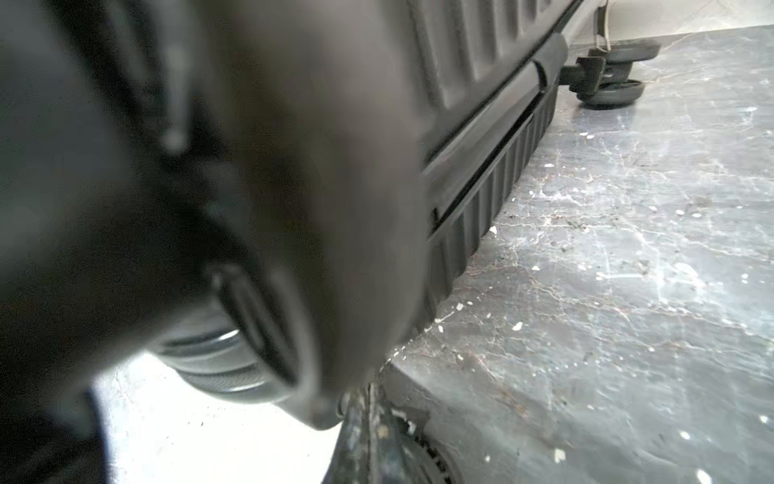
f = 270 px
Q: left or right to line up w/ the wheel at (616,93)?
A: Right.
Q: If the hand keeps moving straight where it points, how far until the fingertips are level with the wheel at (616,93)?
A: 9.1 in.
Q: Would you say the end effector should go up or down, in its camera view, to point directly at the wheel at (616,93)?
A: Up.
